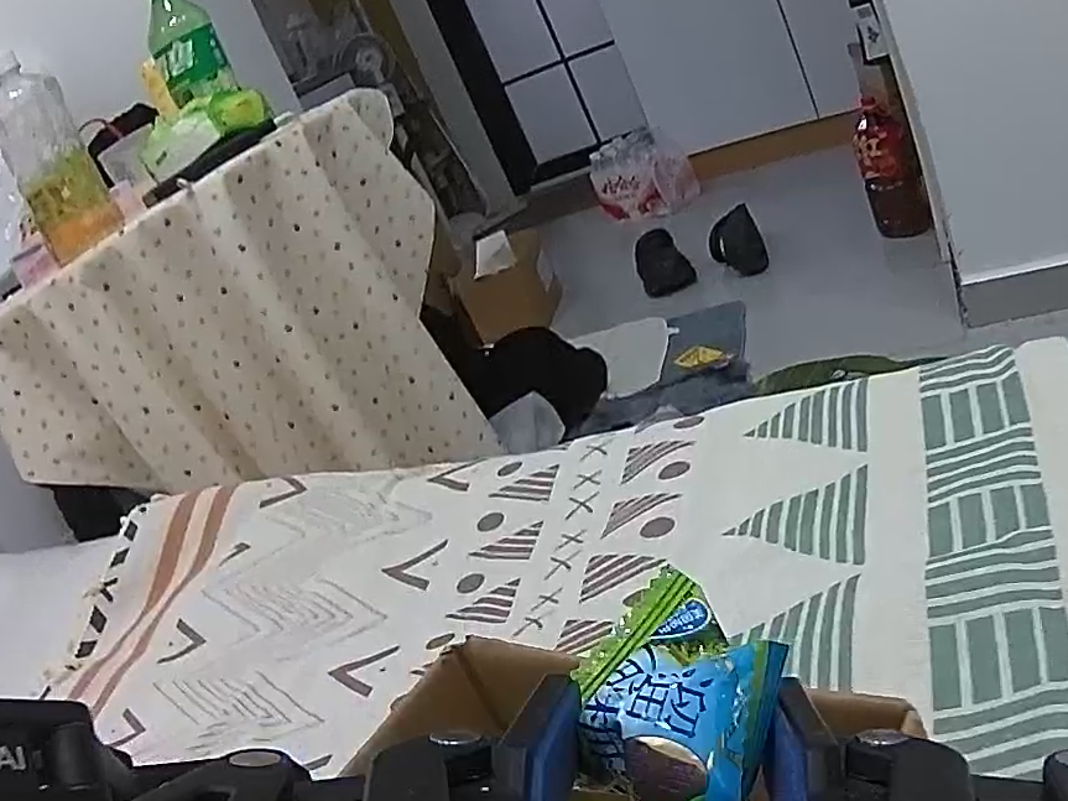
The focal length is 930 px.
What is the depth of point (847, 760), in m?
0.100
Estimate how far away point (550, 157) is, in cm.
323.0
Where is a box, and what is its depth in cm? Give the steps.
Position in the image: (511, 297)
Edge pixels: (465, 308), (551, 270)
Apparent size = sqrt((551 - 465)^2 + (308 - 270)^2) = 94 px
Actual size: about 22.1 cm
Distance from the camera = focal length * actual size / apparent size = 930 * 22.1 / 94 = 218.6 cm
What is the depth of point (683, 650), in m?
0.139
